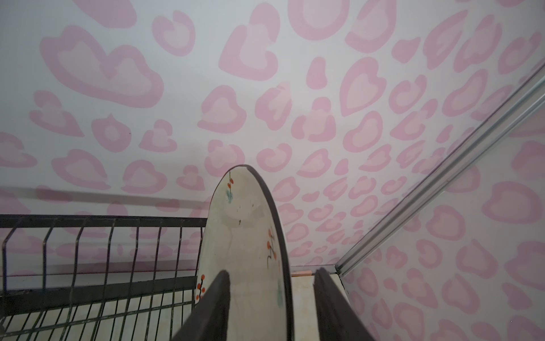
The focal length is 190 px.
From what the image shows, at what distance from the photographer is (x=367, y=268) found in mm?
568

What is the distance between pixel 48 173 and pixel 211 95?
23.4cm

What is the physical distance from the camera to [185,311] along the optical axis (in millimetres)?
377

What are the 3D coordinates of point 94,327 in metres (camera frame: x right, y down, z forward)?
(-0.268, 0.221, 0.288)

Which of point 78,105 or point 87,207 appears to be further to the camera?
point 87,207

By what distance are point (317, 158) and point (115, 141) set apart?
29.6 cm

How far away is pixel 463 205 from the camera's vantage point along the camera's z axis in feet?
1.307

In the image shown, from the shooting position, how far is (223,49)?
0.212 meters

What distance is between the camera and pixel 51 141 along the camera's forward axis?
0.742 feet

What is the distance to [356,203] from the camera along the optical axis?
0.445m

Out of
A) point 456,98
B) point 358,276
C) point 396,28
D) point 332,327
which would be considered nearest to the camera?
point 332,327

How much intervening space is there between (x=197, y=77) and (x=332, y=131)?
0.209m

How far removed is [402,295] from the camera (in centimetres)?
47.7

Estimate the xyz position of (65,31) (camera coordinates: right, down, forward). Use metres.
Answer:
(-0.190, -0.122, 0.176)

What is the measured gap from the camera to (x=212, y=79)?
0.744 feet

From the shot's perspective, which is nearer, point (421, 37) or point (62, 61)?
point (62, 61)

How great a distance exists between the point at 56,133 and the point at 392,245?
689 millimetres
